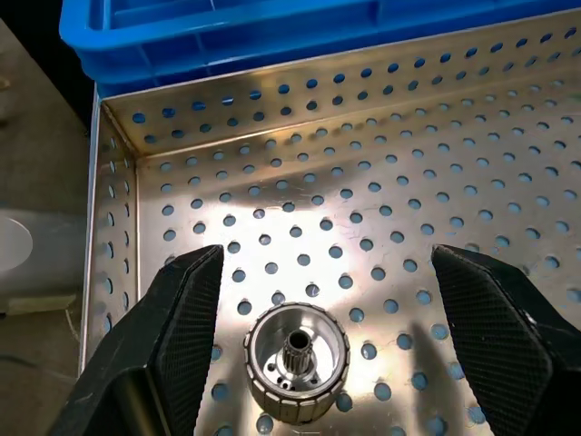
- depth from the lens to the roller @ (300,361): 11cm
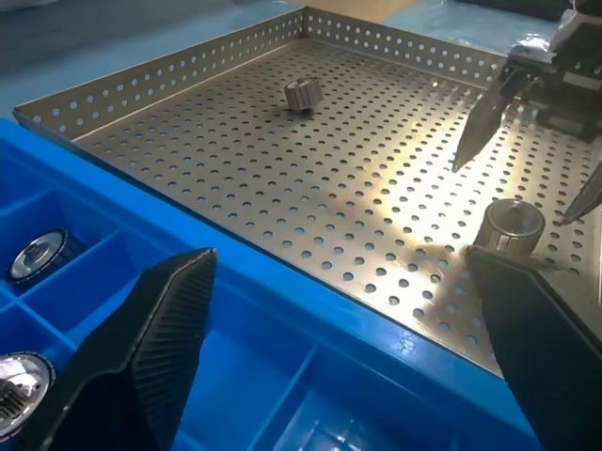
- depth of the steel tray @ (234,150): 31cm
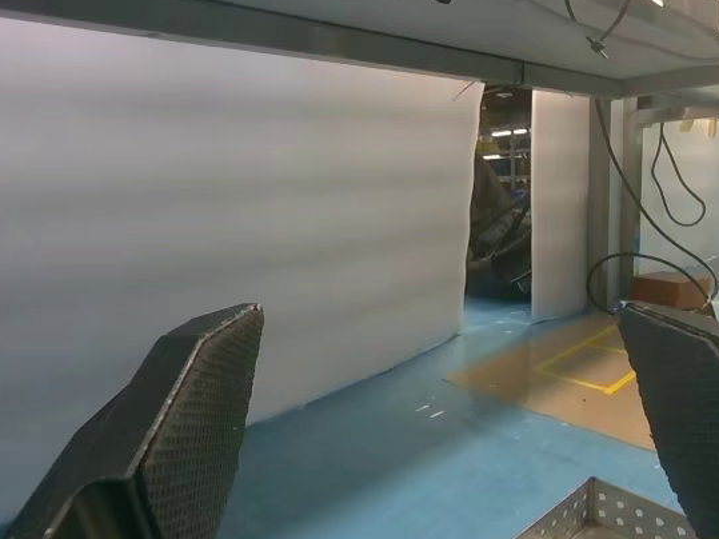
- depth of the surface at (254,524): 45cm
